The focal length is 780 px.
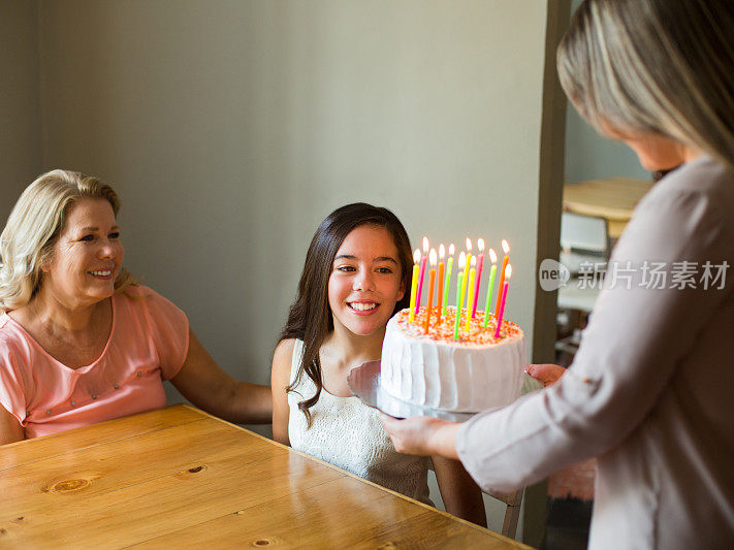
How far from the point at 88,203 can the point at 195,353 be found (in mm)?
539

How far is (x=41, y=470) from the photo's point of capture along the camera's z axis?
1658mm

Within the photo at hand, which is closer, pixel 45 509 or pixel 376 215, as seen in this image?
pixel 45 509

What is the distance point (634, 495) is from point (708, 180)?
1.30 ft

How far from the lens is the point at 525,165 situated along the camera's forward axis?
228cm

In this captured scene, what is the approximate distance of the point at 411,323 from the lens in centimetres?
152

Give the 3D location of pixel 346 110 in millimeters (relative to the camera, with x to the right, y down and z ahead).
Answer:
(-70, -556, 2657)

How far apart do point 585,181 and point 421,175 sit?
3.69 ft

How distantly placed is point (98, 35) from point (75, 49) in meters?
0.13

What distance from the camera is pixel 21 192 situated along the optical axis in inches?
129

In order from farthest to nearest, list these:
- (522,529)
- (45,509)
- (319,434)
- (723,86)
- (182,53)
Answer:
(182,53) → (522,529) → (319,434) → (45,509) → (723,86)

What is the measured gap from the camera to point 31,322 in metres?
2.08

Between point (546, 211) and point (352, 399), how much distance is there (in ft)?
2.74

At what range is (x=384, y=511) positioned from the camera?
4.79ft

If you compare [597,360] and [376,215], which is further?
[376,215]

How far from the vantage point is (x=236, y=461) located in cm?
171

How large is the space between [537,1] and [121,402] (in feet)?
5.21

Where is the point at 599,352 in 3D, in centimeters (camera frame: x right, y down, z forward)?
(27, 9, 93)

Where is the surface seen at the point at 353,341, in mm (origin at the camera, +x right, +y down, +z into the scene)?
(-34, 167, 1981)

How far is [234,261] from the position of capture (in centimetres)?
301

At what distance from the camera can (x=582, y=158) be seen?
332 centimetres

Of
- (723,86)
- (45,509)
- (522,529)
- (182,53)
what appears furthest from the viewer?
(182,53)

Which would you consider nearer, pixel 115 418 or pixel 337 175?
pixel 115 418
